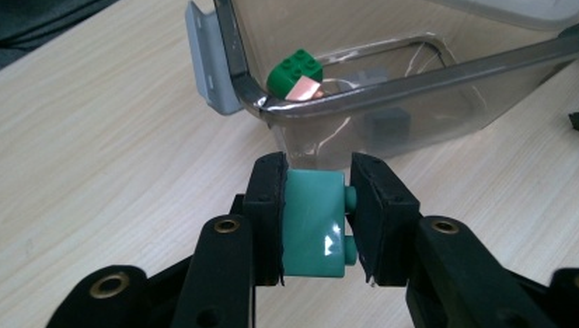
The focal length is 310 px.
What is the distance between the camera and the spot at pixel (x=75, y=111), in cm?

Depth: 31.6 centimeters.

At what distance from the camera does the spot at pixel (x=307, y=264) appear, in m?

I'd estimate 0.090 meters.

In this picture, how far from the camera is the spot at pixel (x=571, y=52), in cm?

14.7 centimeters or so.

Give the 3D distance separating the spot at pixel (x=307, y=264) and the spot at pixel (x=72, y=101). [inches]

The distance is about 13.6 inches.

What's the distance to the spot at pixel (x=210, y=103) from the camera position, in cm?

It's about 17.3 centimeters away.

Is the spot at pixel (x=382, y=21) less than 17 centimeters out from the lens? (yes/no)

No

